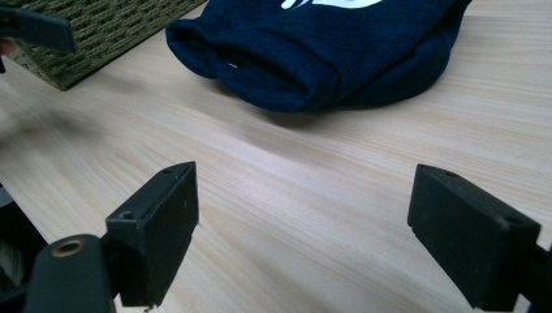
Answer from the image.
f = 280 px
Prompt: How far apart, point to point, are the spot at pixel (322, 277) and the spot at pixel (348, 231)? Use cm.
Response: 2.4 cm

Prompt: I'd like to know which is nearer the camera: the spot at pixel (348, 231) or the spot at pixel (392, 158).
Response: the spot at pixel (348, 231)

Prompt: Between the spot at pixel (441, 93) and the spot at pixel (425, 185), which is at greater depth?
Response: the spot at pixel (441, 93)

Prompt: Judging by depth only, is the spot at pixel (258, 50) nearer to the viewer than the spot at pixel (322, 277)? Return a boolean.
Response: false

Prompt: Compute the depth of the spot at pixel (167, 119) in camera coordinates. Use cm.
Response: 23.3 cm

